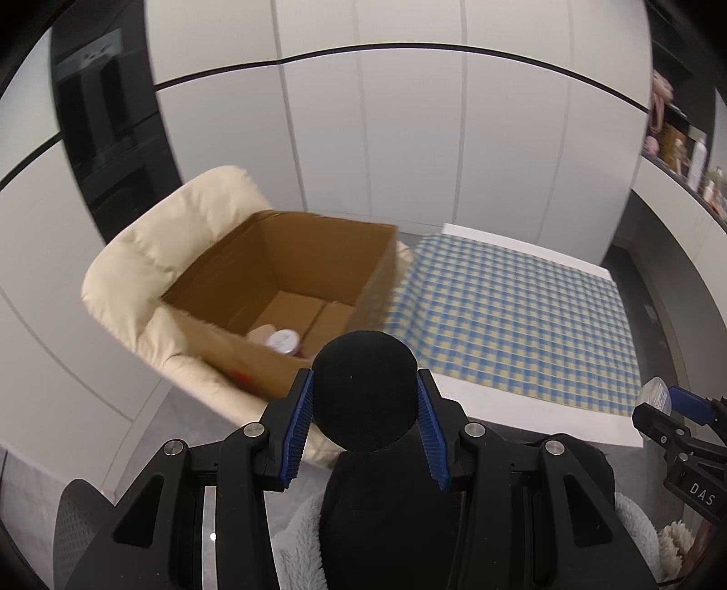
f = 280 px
Query: Is the black ball near [366, 393] nearer the camera than the cream padded chair near [136, 268], or is it the reverse? Return JSON.
Result: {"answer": "black ball"}
Query: depth from camera for the open cardboard box near [291, 282]
(Unit: inches) Return JSON.
Result: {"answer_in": 25.4}
Query: Work out how far the point at [454, 156] is from the camera's viewpoint. (Unit: inches) Return JSON.
Result: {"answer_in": 46.0}
Query: How far back from the lens is the point at [426, 400]? (Unit: inches) Return JSON.
Result: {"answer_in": 3.6}
